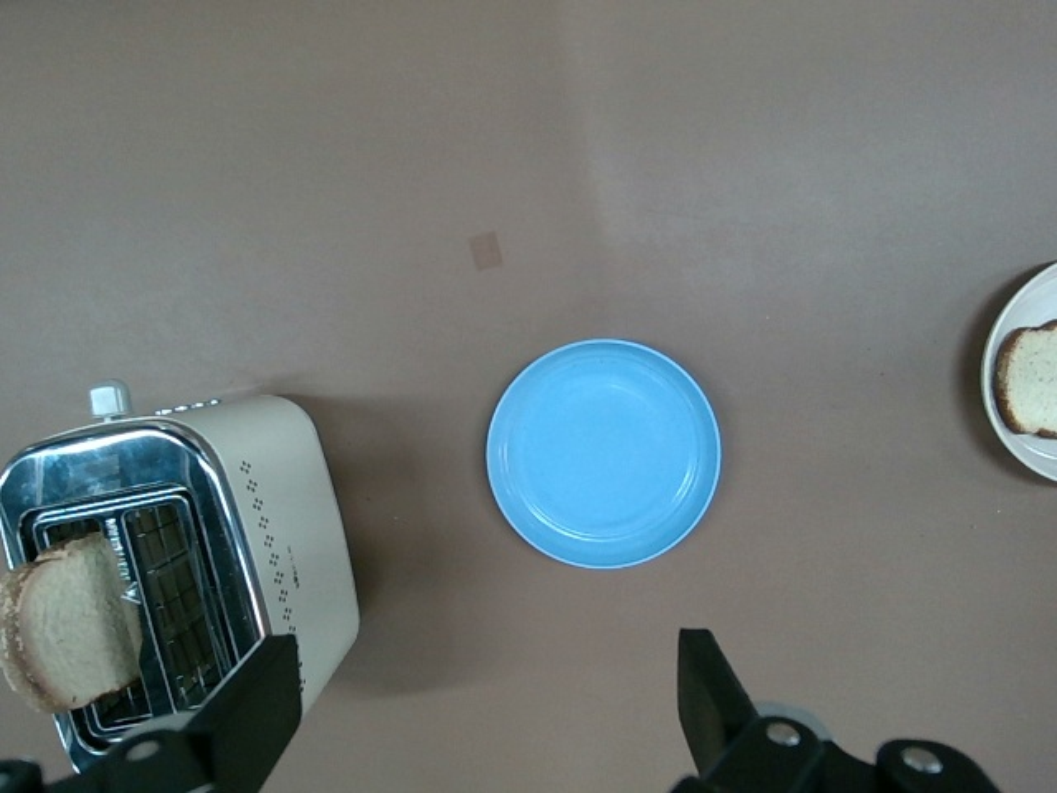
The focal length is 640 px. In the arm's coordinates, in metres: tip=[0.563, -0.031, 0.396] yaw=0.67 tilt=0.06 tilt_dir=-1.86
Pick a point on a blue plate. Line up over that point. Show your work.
Blue plate: at (603, 433)
Going straight down, the gripper lands at: (543, 419)
Gap right in the picture ~ 0.052 m
Gap up in the picture ~ -0.013 m
Picture right, in the arm's axes = (cos(yaw), sin(yaw)) = (cos(0.67), sin(0.67)) = (0.784, 0.621)
Picture up, in the arm's axes = (-sin(yaw), cos(yaw)) = (-0.621, 0.784)
Move = gap right * picture right + gap up * picture up = 0.052 * (0.784, 0.621) + (-0.013) * (-0.621, 0.784) = (0.049, 0.022) m
New position = tip + move = (0.563, -0.031) + (0.049, 0.022) = (0.612, -0.009) m
Length of the move = sqrt(0.049**2 + 0.022**2) = 0.054 m
Lined up already (within 0.02 m)? 0.054 >= 0.02, so no
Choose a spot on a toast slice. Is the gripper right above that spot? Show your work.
Toast slice: at (71, 636)
Going straight down, the gripper lands at: (543, 419)
Gap right in the picture ~ -0.283 m
Gap up in the picture ~ -0.101 m
Picture right, in the arm's axes = (cos(yaw), sin(yaw)) = (cos(0.67), sin(0.67)) = (0.784, 0.621)
Picture up, in the arm's axes = (-sin(yaw), cos(yaw)) = (-0.621, 0.784)
Move = gap right * picture right + gap up * picture up = -0.283 * (0.784, 0.621) + (-0.101) * (-0.621, 0.784) = (-0.159, -0.255) m
New position = tip + move = (0.563, -0.031) + (-0.159, -0.255) = (0.404, -0.286) m
Length of the move = sqrt((-0.159)**2 + (-0.255)**2) = 0.301 m
Lined up (within 0.02 m)? 0.301 >= 0.02, so no
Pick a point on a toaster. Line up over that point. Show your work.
Toaster: at (210, 499)
Going straight down, the gripper lands at: (543, 419)
Gap right in the picture ~ -0.201 m
Gap up in the picture ~ -0.022 m
Picture right, in the arm's axes = (cos(yaw), sin(yaw)) = (cos(0.67), sin(0.67)) = (0.784, 0.621)
Picture up, in the arm's axes = (-sin(yaw), cos(yaw)) = (-0.621, 0.784)
Move = gap right * picture right + gap up * picture up = -0.201 * (0.784, 0.621) + (-0.022) * (-0.621, 0.784) = (-0.144, -0.142) m
New position = tip + move = (0.563, -0.031) + (-0.144, -0.142) = (0.419, -0.173) m
Length of the move = sqrt((-0.144)**2 + (-0.142)**2) = 0.202 m
Lined up already (within 0.02 m)? 0.202 >= 0.02, so no
